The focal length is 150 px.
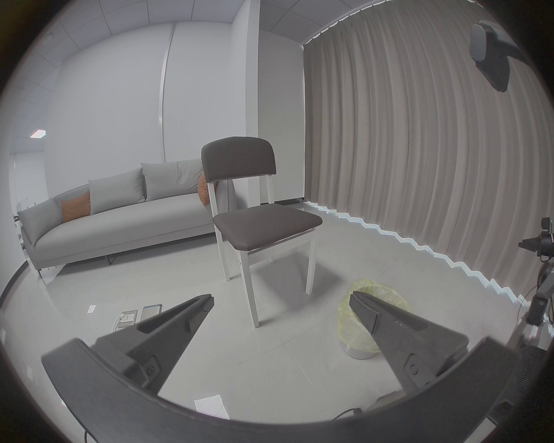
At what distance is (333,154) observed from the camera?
1.815m

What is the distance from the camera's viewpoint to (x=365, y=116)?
1321 mm

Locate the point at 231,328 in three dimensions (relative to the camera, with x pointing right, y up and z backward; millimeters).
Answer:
(-211, -479, -578)

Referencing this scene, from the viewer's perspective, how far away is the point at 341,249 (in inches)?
46.36

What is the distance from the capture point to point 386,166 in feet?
4.312

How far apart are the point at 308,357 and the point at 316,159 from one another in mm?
2297

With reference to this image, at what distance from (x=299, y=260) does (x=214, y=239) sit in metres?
0.829

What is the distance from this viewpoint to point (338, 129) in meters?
1.666

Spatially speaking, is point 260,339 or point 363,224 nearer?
point 260,339

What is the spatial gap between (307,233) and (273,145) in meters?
1.846

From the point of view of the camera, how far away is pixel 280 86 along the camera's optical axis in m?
1.730

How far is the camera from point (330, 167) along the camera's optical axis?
1.948 meters

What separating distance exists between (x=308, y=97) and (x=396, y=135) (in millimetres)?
1559

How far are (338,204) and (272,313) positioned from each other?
1.675 meters

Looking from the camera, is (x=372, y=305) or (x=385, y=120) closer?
(x=372, y=305)

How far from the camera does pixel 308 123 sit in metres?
2.072

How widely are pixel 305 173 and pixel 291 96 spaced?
50.08 inches

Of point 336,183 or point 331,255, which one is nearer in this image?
point 331,255

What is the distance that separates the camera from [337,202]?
1.946m

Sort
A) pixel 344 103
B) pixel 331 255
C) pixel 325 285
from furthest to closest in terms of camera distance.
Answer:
pixel 344 103, pixel 331 255, pixel 325 285

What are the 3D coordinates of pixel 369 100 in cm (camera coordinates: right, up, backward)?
(104.4, 139.6, -122.4)

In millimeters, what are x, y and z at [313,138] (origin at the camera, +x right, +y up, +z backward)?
(551, 1303, -2075)

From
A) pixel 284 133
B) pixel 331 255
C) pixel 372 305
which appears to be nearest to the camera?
pixel 372 305
